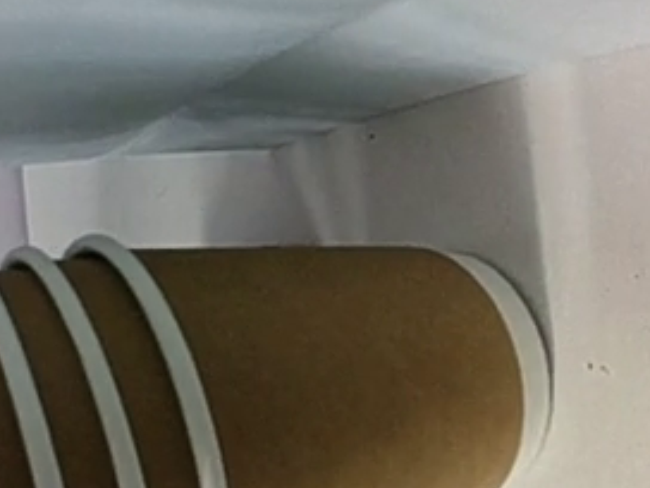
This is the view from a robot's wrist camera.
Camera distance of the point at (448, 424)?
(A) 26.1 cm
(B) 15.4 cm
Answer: (B)
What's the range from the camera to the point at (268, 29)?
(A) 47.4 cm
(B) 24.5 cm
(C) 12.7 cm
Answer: (C)
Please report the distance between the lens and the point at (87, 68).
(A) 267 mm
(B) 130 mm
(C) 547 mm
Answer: (B)
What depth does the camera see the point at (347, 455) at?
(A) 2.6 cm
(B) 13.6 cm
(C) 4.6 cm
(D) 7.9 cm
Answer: (B)
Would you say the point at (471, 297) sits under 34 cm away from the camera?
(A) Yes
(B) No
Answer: (A)
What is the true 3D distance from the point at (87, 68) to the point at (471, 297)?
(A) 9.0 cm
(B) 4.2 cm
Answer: (A)
